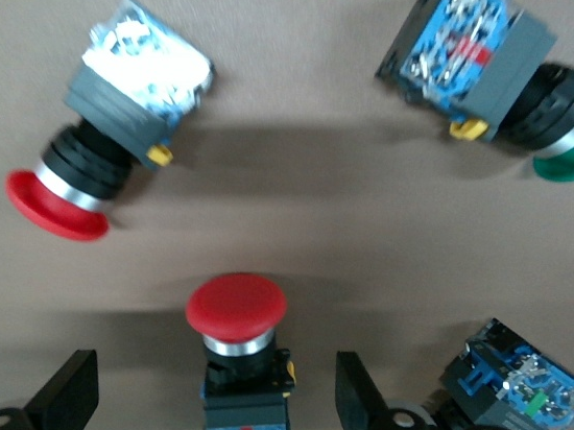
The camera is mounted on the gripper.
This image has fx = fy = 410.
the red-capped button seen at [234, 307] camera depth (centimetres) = 15.6
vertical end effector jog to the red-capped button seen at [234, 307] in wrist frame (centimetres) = up: 2.4
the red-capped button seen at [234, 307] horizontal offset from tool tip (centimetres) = right: 0.7
